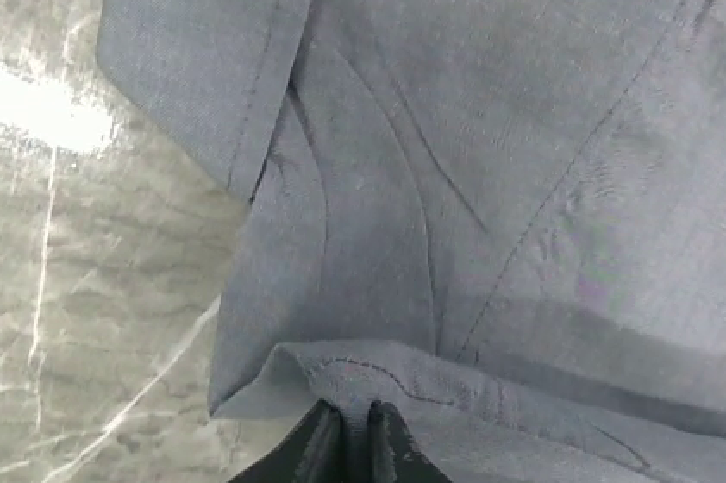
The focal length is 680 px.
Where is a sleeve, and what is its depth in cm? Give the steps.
Position in the image: (207, 0)
Opposite edges: (103, 2), (294, 59)
Apparent span = √((294 - 103)² + (59 - 2)²) = 199 px
Real span ≈ 4.1 cm
Distance from the camera = focal length × real span / apparent span = 680 × 4.1 / 199 = 14.0 cm
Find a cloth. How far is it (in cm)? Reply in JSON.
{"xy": [587, 178], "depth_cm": 19.4}
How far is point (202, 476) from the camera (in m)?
0.231
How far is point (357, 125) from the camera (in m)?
0.172
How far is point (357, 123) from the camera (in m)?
0.171
